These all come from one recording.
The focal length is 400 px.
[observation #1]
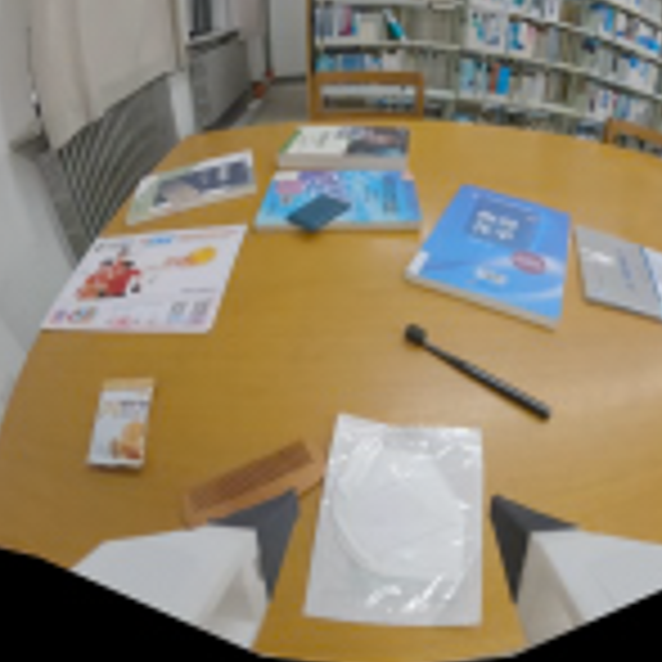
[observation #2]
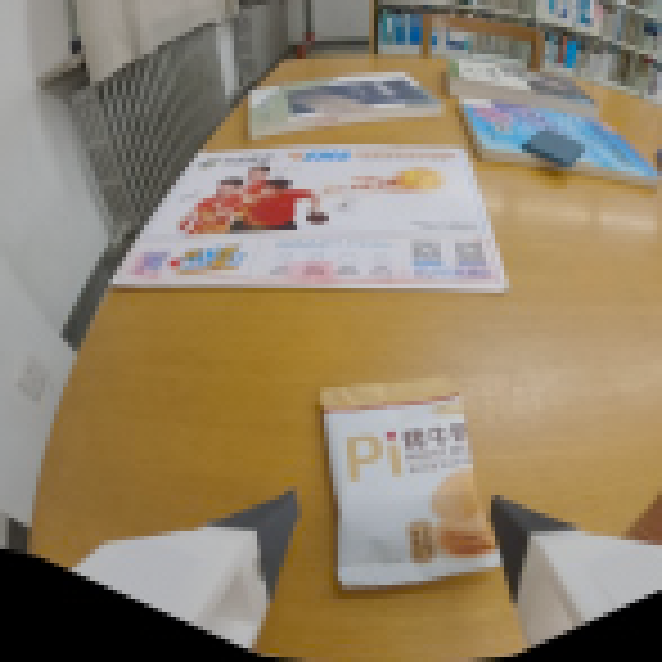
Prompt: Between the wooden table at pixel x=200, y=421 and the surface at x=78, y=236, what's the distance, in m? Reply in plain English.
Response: In the real scene, the wooden table at pixel x=200, y=421 and the surface at x=78, y=236 are separated by 1.376 m, point to point.

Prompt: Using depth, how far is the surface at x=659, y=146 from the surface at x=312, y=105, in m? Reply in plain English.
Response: From the surface at x=659, y=146 to the surface at x=312, y=105 it is 0.594 m.

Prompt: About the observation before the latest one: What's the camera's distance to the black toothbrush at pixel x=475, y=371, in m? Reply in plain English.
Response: From where the picture was taken, the black toothbrush at pixel x=475, y=371 is about 0.392 m away.

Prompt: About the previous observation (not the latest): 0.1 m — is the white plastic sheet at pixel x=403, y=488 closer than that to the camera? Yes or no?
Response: No.

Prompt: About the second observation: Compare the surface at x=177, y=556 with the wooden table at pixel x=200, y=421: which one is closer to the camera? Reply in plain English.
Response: For the surface at x=177, y=556 versus the wooden table at pixel x=200, y=421, closer to the camera is the surface at x=177, y=556.

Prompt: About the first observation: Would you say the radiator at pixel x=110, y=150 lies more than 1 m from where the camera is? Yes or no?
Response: Yes.

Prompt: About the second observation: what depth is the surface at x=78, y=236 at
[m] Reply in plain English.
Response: The distance from the camera to the surface at x=78, y=236 is 1.209 m.

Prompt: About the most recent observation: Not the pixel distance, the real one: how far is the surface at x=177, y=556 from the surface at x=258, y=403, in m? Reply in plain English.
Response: The actual distance between the surface at x=177, y=556 and the surface at x=258, y=403 is close to 0.144 m.

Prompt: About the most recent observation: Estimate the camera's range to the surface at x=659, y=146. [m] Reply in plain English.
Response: By my estimate, the surface at x=659, y=146 is 0.444 m from the camera.

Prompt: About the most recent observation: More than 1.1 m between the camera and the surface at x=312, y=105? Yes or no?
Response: No.

